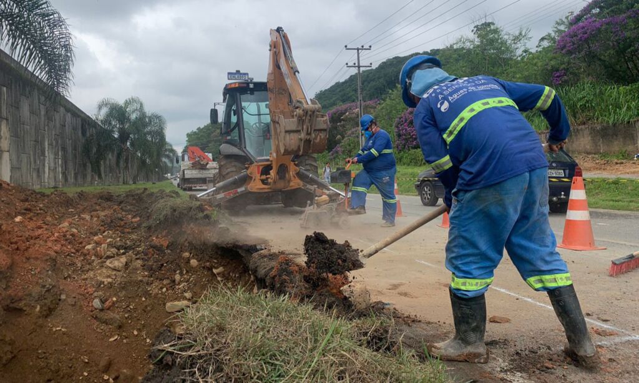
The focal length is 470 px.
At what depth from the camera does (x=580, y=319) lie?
259cm

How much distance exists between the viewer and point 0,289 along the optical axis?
301cm

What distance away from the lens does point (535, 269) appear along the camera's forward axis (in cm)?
267

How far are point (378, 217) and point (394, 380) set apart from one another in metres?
7.88

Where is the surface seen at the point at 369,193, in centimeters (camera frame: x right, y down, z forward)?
(213, 9, 1989)

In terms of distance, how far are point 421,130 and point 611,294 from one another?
2.43 meters

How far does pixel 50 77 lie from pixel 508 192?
763 centimetres

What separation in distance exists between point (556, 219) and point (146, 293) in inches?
311

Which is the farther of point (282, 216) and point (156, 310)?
point (282, 216)

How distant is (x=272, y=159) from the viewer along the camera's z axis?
8.91 metres

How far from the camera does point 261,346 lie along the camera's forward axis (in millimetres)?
2086

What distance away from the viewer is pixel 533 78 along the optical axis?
19.0 meters

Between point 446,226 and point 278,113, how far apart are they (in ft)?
11.2

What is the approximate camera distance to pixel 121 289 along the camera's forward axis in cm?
366

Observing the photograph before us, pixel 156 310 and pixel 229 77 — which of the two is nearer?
pixel 156 310

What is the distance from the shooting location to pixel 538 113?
17.9 meters

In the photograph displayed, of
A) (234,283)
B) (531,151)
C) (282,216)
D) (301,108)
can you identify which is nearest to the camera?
(531,151)

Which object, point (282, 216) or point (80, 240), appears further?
point (282, 216)

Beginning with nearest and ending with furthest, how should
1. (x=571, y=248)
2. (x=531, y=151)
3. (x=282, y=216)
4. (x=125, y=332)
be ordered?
(x=531, y=151), (x=125, y=332), (x=571, y=248), (x=282, y=216)

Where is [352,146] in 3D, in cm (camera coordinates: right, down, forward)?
(242, -334, 3466)

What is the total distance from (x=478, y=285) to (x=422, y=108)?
108 centimetres

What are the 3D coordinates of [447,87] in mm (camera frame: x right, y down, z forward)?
(770, -631, 2838)

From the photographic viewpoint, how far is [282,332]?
7.23 feet
